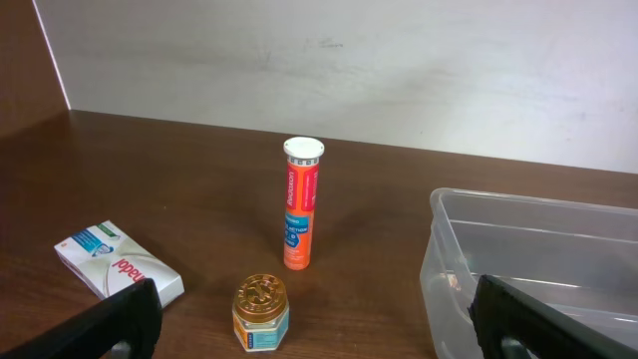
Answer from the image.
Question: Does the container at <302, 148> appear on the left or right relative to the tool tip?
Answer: left

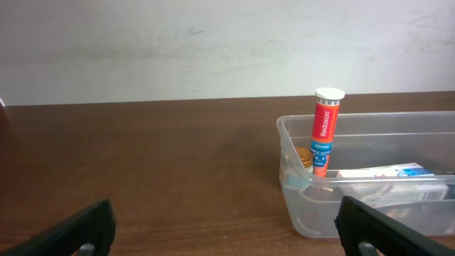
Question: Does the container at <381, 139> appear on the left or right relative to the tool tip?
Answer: right

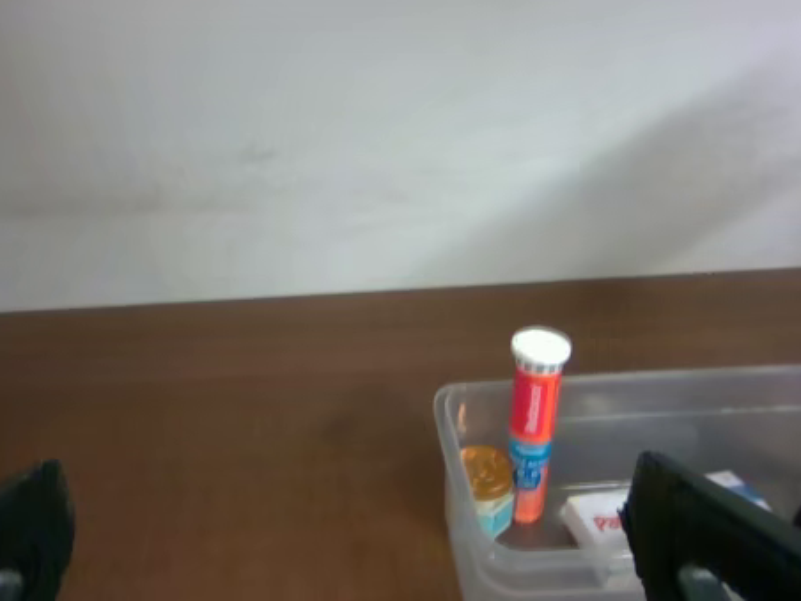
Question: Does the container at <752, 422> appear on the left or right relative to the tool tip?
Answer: right

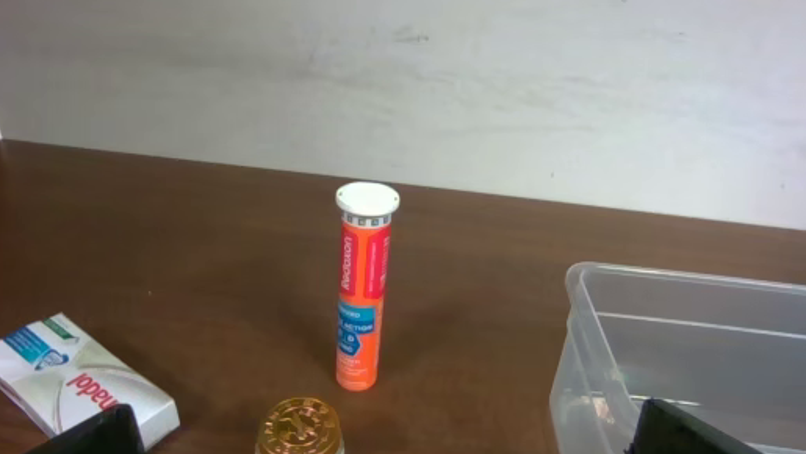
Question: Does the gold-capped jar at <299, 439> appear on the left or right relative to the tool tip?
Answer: left

